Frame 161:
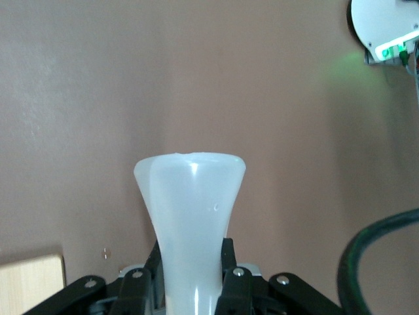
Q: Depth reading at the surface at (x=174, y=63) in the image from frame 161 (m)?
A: Close to 0.362 metres.
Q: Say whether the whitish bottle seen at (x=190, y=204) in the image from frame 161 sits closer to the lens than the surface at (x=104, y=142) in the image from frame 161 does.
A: Yes.
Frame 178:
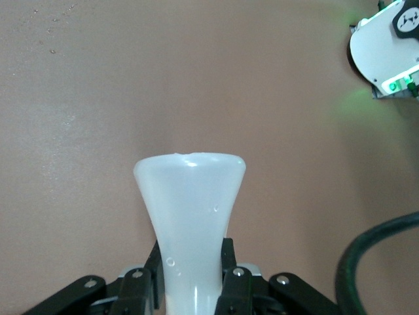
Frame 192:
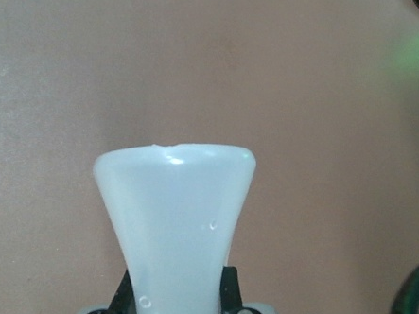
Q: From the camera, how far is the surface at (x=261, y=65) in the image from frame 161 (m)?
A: I'd estimate 0.428 metres.
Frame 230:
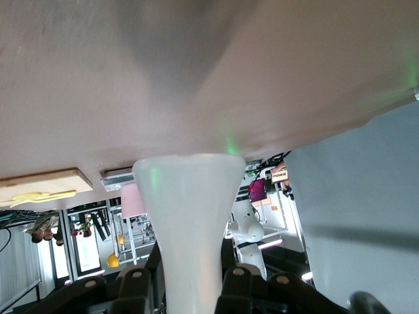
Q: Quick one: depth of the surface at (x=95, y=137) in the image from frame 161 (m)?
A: The depth is 0.312 metres.
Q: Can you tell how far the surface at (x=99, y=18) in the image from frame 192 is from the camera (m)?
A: I'd say 0.366 metres.
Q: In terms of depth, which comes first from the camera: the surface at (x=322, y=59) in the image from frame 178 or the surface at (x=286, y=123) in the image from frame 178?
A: Pretty sure it's the surface at (x=286, y=123) in the image from frame 178.
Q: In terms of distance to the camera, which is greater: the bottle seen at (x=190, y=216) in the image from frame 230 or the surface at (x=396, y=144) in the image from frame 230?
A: Probably the surface at (x=396, y=144) in the image from frame 230.
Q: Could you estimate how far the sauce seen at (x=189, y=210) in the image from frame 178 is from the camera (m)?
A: Close to 0.129 metres.
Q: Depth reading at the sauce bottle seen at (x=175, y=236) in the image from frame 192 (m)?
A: I'd say 0.125 metres.
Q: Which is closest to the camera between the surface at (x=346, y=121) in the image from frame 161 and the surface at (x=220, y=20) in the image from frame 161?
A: Looks like the surface at (x=220, y=20) in the image from frame 161.
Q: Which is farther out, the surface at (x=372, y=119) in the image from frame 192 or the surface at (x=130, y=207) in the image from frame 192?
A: Probably the surface at (x=372, y=119) in the image from frame 192.
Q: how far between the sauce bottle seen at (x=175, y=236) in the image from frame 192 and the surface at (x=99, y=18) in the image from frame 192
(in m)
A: Around 0.309 metres.
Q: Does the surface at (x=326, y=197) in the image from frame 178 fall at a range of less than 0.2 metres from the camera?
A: No.
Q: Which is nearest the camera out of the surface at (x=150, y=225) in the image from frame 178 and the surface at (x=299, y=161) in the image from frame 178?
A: The surface at (x=150, y=225) in the image from frame 178 is closer to the camera.
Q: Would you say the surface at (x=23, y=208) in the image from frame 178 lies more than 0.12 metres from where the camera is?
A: Yes.
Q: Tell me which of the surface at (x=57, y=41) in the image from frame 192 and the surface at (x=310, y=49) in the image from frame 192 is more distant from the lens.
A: The surface at (x=310, y=49) in the image from frame 192 is the farther one.
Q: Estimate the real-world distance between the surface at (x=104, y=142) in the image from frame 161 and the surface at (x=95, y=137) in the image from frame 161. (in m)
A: Somewhere around 0.012 metres.
